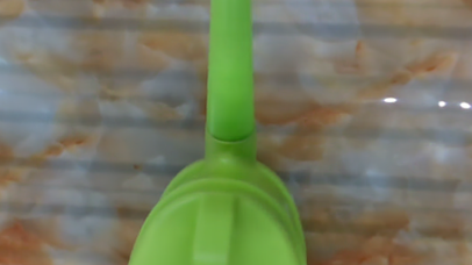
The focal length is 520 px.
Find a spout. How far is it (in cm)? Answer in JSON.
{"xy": [229, 55], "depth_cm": 32.7}
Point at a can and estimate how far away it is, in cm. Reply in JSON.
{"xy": [217, 228], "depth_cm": 28.1}
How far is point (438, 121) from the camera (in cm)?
41.7
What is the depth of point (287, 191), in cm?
43.7
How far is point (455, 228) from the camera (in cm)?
42.5
